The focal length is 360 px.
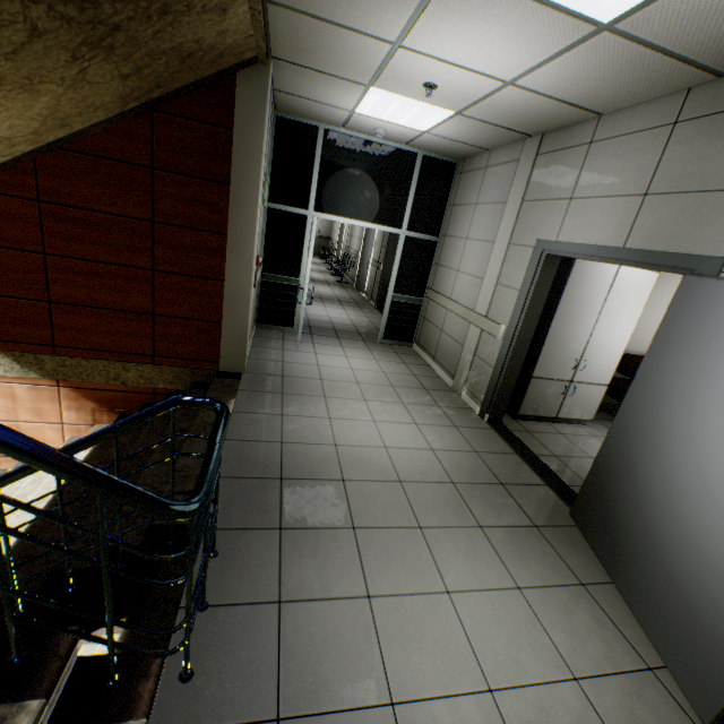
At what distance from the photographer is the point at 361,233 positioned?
508 inches

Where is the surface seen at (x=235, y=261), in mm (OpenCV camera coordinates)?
(-1406, -1116, 4035)

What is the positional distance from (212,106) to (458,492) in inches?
168

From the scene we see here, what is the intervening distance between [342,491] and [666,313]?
264cm

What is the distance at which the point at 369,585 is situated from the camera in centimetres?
214

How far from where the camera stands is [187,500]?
1.19m

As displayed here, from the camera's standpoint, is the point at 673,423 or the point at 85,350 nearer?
the point at 673,423

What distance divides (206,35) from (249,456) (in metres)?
3.19

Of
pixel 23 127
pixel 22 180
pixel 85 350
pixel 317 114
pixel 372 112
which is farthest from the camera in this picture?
pixel 317 114

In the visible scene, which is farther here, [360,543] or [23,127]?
[23,127]

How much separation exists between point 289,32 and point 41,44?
1742 millimetres

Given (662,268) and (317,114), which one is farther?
(317,114)

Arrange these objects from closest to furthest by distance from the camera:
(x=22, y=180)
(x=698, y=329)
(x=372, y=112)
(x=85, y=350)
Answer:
(x=698, y=329), (x=22, y=180), (x=85, y=350), (x=372, y=112)

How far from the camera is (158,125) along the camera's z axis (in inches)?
137

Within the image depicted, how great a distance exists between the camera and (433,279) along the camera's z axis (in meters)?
6.49

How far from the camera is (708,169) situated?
95.3 inches

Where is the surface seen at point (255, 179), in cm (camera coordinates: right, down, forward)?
(-112, -191, 378)

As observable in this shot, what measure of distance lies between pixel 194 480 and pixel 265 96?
358 cm

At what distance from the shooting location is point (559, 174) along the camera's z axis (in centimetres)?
376

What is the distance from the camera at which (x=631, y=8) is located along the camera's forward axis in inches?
76.9

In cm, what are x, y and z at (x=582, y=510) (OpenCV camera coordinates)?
(177, 120, 292)

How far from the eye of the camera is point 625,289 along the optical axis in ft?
14.0

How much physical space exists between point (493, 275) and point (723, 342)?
9.27 feet
